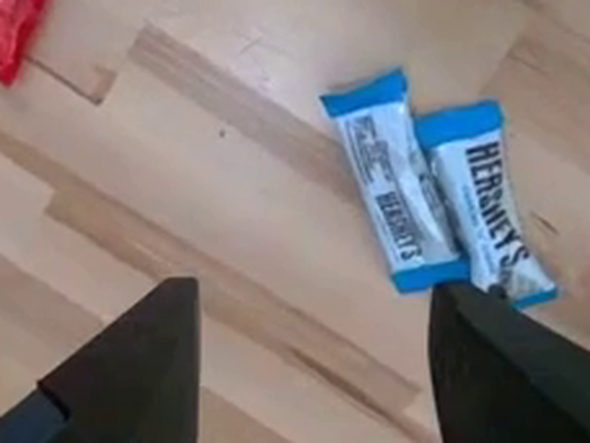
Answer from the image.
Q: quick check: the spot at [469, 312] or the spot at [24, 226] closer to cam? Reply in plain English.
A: It looks like the spot at [469, 312] is nearer.
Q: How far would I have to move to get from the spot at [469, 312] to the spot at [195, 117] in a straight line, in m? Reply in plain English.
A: That's roughly 0.271 metres.
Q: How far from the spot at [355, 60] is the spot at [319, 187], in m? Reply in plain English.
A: Roughly 0.055 metres.
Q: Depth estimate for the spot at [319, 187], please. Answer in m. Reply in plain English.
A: About 0.355 metres.
